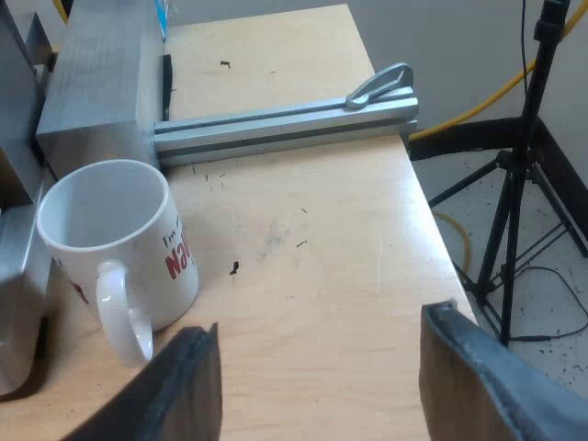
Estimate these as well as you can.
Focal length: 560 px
Q1. Plotting raw top-origin pixel (x, y) centers on a standard y-up chart, which point sits nearer the chart's top, the white mug or the handle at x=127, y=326?
A1. The handle

Q2. If a hook dragged the handle horizontally until it reached the nearer side edge of the picture, would it move left or right?
A2. Left

